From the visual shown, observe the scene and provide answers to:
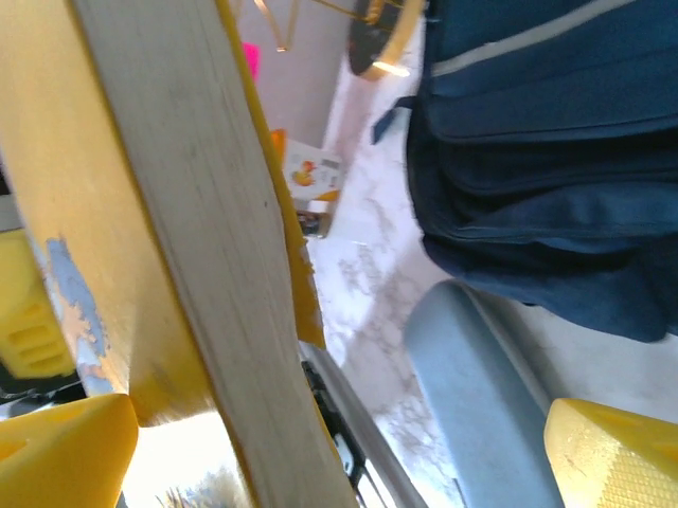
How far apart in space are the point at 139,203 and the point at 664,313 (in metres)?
0.19

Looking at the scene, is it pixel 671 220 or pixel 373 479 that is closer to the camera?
pixel 671 220

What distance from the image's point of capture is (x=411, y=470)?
367 mm

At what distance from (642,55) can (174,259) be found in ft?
0.63

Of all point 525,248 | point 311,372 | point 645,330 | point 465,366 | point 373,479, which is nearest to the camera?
point 645,330

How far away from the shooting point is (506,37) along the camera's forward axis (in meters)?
0.24

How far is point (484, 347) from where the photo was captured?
10.47 inches

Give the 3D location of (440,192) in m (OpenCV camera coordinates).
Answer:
(0.070, -0.045, 0.287)

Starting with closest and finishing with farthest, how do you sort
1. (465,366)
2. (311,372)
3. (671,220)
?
1. (671,220)
2. (465,366)
3. (311,372)

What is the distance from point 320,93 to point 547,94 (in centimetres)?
54.1

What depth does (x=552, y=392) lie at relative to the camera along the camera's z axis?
0.25 m

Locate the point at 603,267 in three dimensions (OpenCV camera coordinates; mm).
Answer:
(111, 4, 174)

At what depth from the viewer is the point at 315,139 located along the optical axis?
28.17 inches

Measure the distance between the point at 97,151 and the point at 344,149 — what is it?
0.54 m

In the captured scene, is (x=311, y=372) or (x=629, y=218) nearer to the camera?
(x=629, y=218)

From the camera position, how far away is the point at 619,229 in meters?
0.15

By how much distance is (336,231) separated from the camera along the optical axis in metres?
0.58

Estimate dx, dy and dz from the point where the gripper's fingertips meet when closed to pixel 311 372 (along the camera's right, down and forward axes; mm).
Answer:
(-37, 122, 480)

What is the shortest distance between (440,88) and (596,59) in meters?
0.13

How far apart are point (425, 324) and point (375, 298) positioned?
0.490 ft

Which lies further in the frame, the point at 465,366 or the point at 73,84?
the point at 465,366

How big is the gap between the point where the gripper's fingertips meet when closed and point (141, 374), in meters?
0.04

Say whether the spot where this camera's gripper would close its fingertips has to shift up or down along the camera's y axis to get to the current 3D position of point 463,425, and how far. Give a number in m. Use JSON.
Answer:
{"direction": "down", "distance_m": 0.074}

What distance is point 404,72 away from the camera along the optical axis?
458mm

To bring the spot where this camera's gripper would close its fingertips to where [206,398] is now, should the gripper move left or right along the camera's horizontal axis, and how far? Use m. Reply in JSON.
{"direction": "left", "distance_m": 0.022}

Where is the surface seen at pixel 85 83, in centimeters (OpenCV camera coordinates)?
(-3.8, -2.6, 6.1)

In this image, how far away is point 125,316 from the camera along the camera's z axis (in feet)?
0.27
